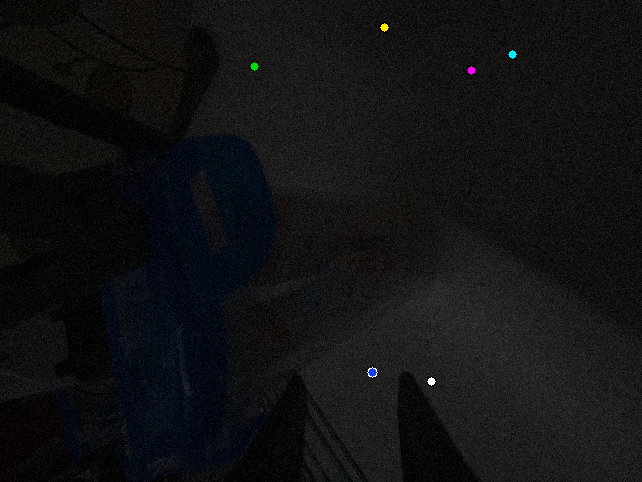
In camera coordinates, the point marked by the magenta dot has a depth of 0.136 m.
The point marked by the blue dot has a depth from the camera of 0.206 m.
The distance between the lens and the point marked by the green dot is 0.281 m.
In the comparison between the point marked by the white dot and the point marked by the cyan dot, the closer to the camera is the point marked by the cyan dot.
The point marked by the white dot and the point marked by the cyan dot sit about 0.179 m from each other.
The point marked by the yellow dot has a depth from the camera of 0.171 m.
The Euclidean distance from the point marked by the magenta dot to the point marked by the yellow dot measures 0.069 m.
